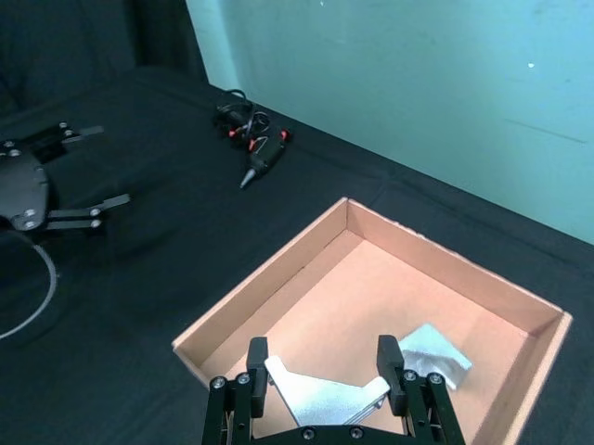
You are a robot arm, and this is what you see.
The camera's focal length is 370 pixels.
So how far away from us is the angle iron near (325, 400) in this picture? I need it in inches. Tell me briefly. Answer: Maybe 5.4 in.
I'd like the distance from the camera to the spot at (326, 405). I need it in inches. Tell me briefly. Answer: I'd say 5.4 in.
What's the depth of the spot at (502, 181) in this frame? I need it in inches. Tell me briefly. Answer: Its depth is about 26.0 in.
